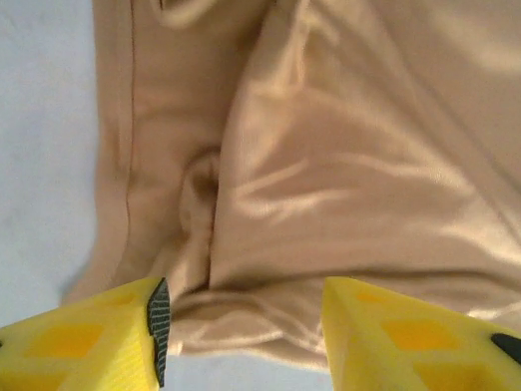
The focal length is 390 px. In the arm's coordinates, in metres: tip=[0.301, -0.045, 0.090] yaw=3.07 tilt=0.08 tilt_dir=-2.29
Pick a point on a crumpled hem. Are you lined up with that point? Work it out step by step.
Crumpled hem: pixel (248, 311)
Going straight down, the gripper lands at: (235, 184)
Error right in the image ≈ 0.004 m
Error up in the image ≈ -0.056 m
Image right, in the arm's axes = (cos(yaw), sin(yaw)) = (cos(3.07), sin(3.07)) = (-0.997, 0.072)
Image up, in the arm's axes = (-sin(yaw), cos(yaw)) = (-0.072, -0.997)
Move = error right × image right + error up × image up = 0.004 × (-0.997, 0.072) + (-0.056) × (-0.072, -0.997) = (0.000, 0.056) m
Goal = tip + move = (0.301, -0.045) + (0.000, 0.056) = (0.301, 0.011) m
Length of the move = √(0.000² + 0.056²) = 0.056 m
Lined up (within 0.02 m)? 0.056 ≥ 0.02, so no
